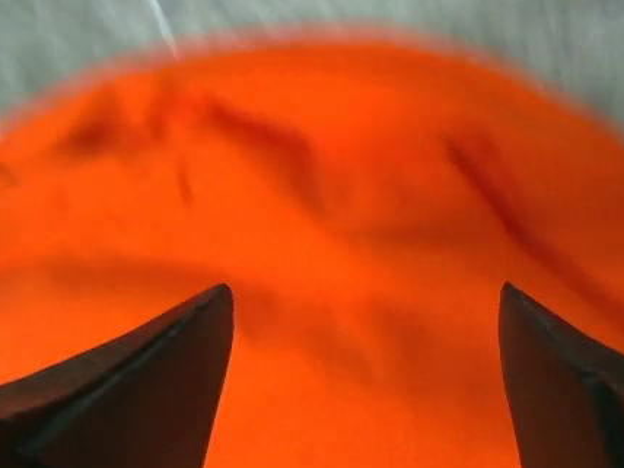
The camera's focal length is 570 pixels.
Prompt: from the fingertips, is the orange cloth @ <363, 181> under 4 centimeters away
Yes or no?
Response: No

